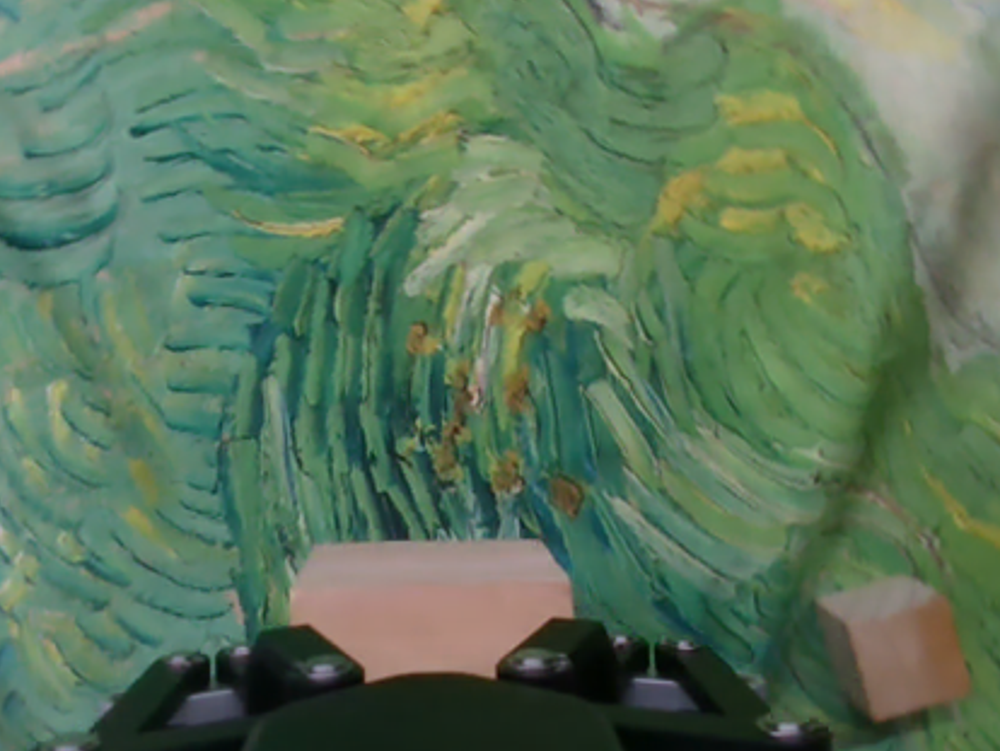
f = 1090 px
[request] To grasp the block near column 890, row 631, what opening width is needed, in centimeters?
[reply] 3.8 cm
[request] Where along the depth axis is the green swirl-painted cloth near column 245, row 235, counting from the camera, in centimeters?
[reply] 35.0 cm
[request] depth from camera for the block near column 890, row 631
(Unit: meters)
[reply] 0.324 m
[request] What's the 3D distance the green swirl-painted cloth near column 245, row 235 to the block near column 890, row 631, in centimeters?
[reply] 23.1 cm
